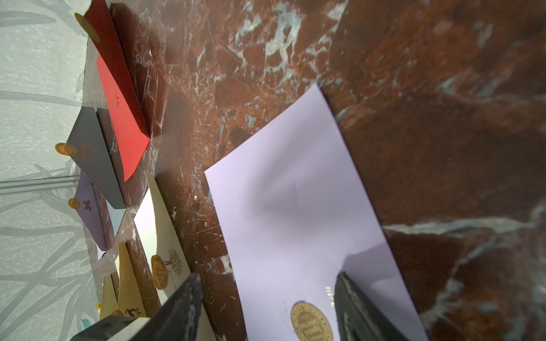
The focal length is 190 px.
Quick one: is the envelope @ (300, 226) leftward of the tool tip? True or false?
Answer: false
How far ahead of the fingertips is the envelope @ (300, 226), measured along the gripper's pointing direction?
Answer: 22 millimeters
Along the approach vector, what's the offset from the TCP to the round gold seal @ (160, 274)?
Answer: 36 millimeters
lateral delta fingertips to the round gold seal @ (160, 274)
Answer: left by 83 millimeters
Seen from my wrist camera, is the envelope @ (300, 226) above or below my line, and how far?
Answer: up by 13 millimeters
